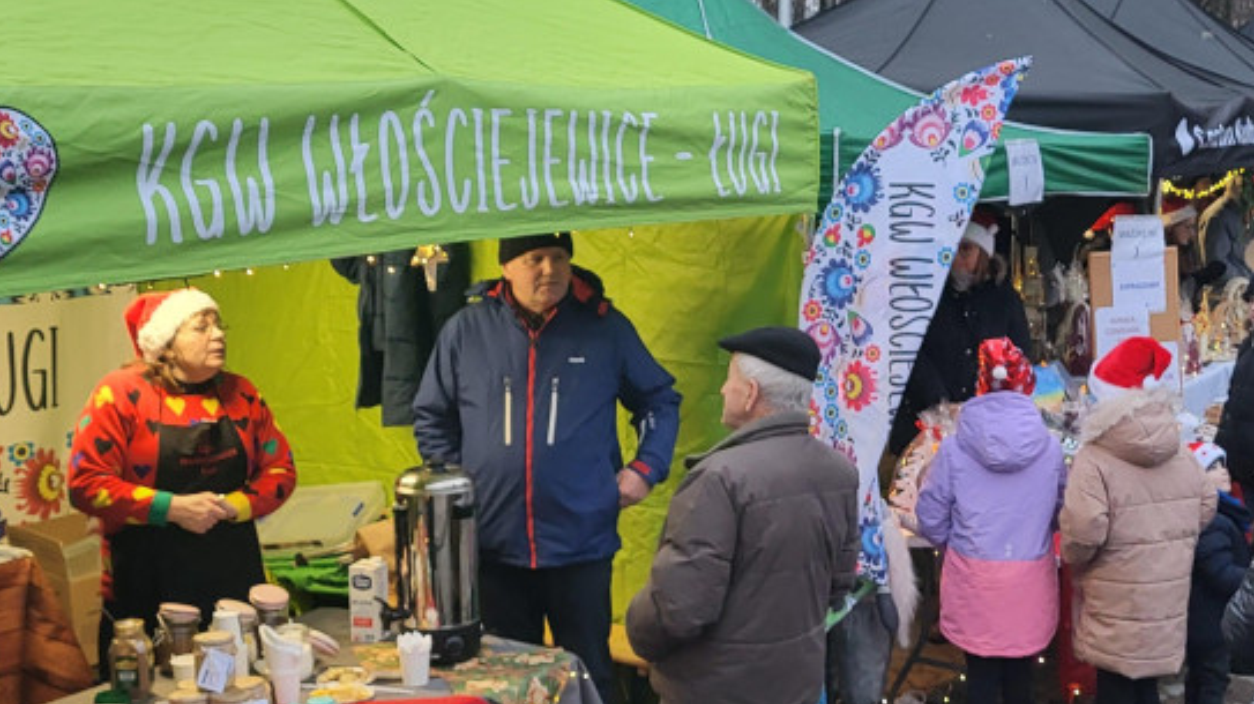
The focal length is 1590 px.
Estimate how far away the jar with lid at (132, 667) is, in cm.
386.3
